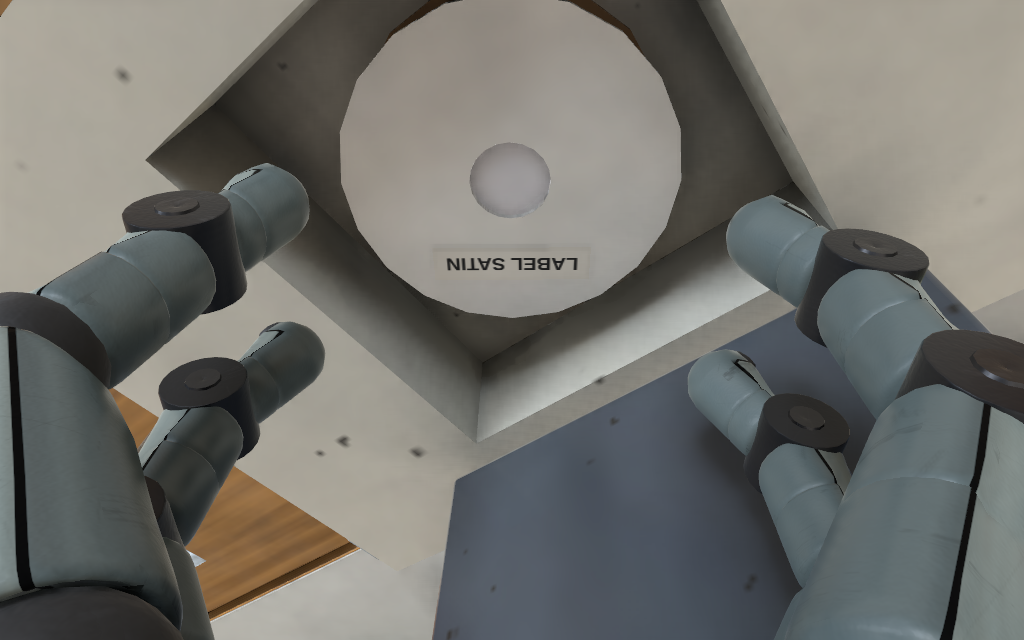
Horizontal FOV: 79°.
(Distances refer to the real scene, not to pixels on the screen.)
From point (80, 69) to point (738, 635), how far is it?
19.5 centimetres

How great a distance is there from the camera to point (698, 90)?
193 millimetres

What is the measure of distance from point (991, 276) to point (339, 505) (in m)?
0.24

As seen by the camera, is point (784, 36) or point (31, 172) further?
point (31, 172)

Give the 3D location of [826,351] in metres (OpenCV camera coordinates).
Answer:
(0.080, 0.008, 0.159)

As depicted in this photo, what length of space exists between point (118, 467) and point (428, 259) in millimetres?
145

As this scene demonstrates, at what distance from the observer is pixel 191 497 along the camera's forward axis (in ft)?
0.34

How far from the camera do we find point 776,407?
0.12 meters

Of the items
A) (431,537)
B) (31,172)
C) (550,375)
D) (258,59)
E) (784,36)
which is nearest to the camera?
(784,36)

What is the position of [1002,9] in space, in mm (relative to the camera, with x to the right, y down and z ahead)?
(109, -69, 138)

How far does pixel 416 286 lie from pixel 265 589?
1.769ft

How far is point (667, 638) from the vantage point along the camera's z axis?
0.13 metres

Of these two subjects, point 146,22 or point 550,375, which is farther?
point 550,375

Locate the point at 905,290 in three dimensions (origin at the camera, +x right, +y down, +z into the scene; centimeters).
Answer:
(5.6, -0.4, 8.9)

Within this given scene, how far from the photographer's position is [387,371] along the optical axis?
0.21m

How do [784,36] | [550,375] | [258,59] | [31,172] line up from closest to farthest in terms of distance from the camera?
1. [784,36]
2. [31,172]
3. [258,59]
4. [550,375]

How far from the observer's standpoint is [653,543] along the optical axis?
0.15m

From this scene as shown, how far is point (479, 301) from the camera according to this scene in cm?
20.9

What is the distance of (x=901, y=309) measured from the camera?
0.282 ft

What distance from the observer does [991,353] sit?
0.07 metres

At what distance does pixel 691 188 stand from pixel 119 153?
0.563 ft

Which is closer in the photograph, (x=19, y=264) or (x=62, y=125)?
(x=62, y=125)

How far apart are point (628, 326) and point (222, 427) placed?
0.14 metres
